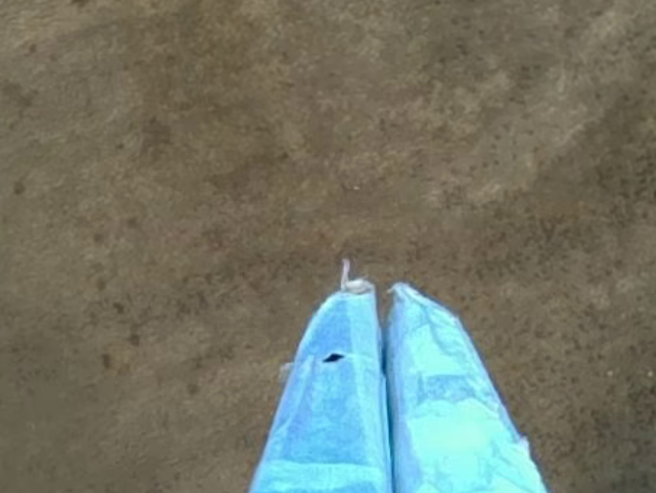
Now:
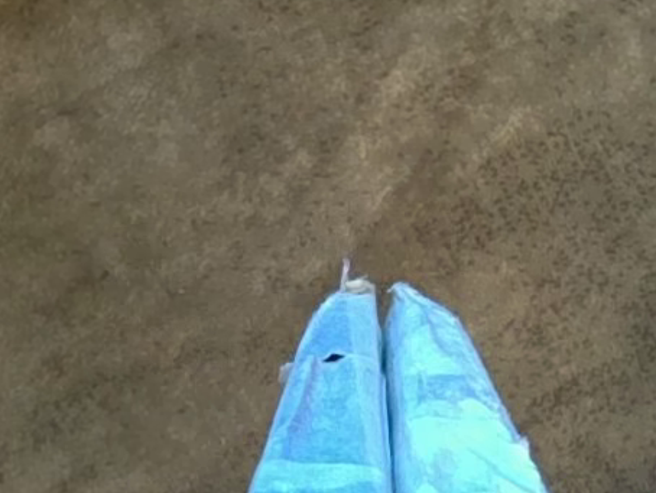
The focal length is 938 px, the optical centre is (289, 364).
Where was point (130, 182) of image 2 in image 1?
[327, 70]
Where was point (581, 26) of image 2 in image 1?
out of view
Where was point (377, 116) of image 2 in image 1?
[583, 53]
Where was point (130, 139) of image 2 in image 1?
[336, 27]
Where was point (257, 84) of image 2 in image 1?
out of view
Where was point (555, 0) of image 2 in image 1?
out of view
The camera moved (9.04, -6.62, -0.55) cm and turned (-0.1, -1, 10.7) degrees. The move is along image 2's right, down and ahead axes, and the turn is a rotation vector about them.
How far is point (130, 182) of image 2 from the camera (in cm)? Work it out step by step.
Match in image 1: (327, 70)
Lens distortion: small
Without the rotation = (327, 70) rotated by (0.1, 1, -10.7) degrees = (288, 65)
Disparity in x = 288 − 130 = 158 px
Pixels from centre = 288 − 289 = -1 px
Depth = (focal length × move right − pixels from centre × move ahead) / disparity = (938 × 9.04 − (-1) × (-0.55)) / 158 = (8479.52 − 0.55) / 158 = 8478.97 / 158 = 53.7 cm
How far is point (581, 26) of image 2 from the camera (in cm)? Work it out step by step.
Match in image 1: out of view, so can't triangulate
Depth by eye ≈ 53.1 cm
